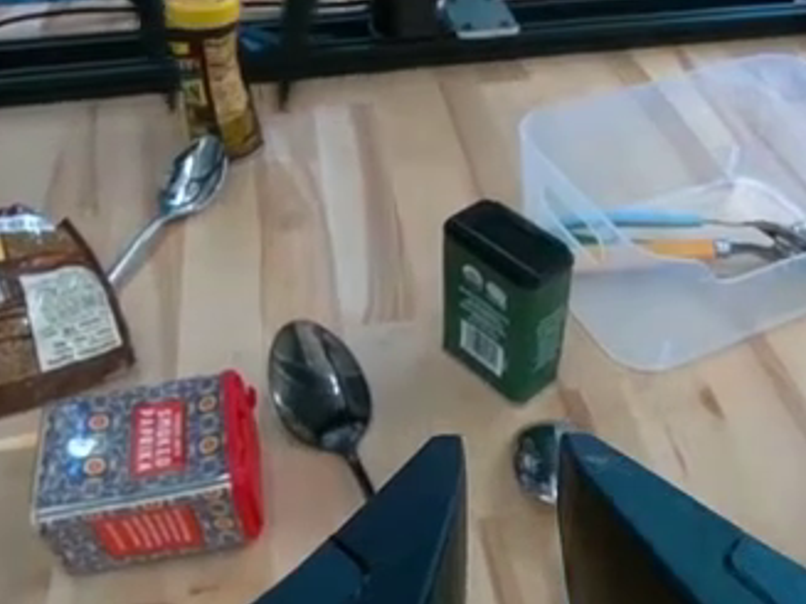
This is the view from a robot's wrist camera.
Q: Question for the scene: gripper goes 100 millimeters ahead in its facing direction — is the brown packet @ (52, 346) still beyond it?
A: yes
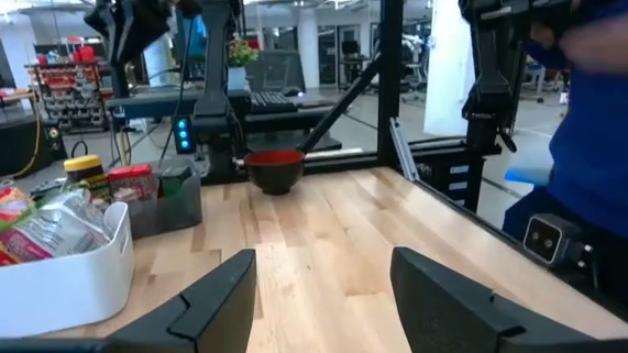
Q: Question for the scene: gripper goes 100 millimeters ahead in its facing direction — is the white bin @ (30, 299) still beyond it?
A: yes
